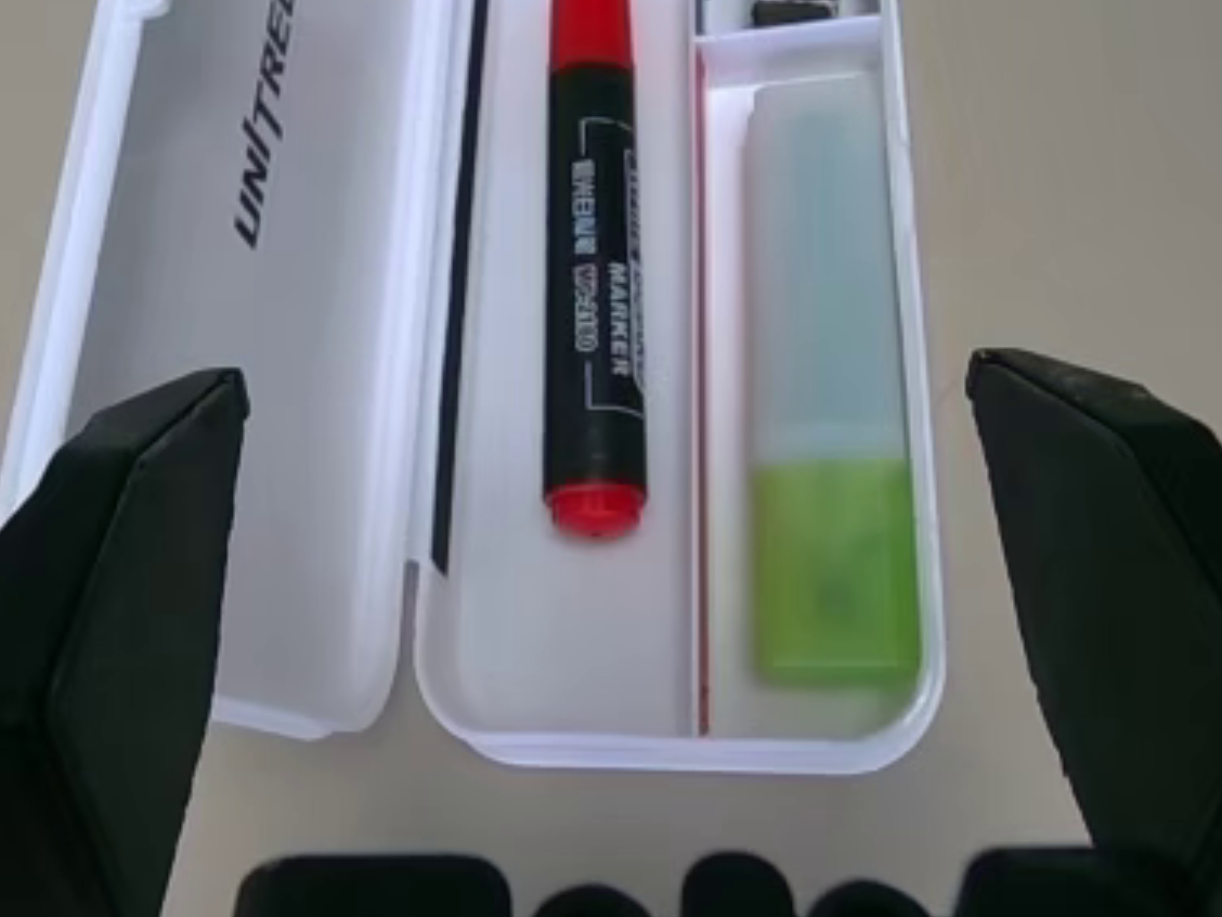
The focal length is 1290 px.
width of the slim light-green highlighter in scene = 2.6 cm
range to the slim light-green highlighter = 21.2 cm
